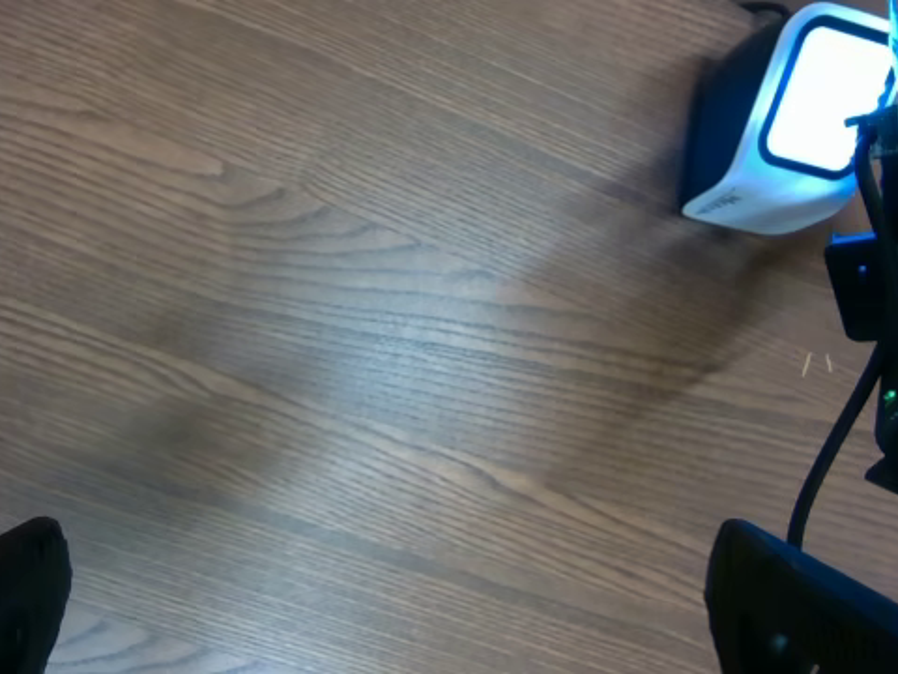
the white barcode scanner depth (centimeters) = 36
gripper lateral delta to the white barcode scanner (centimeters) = right: 25
